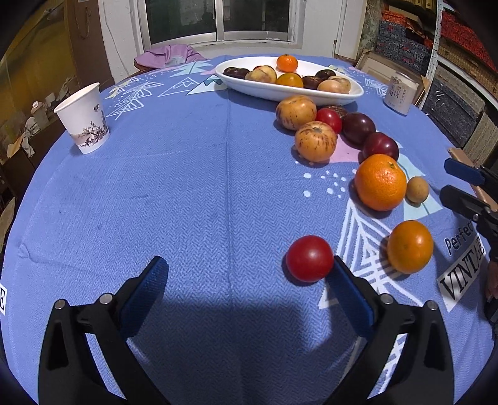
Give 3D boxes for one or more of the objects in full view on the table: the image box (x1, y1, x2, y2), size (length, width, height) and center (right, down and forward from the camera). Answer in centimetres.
- red cherry tomato: [285, 235, 334, 283], [2.4, 2.4, 2.3], [3.3, 3.5, 10.1] cm

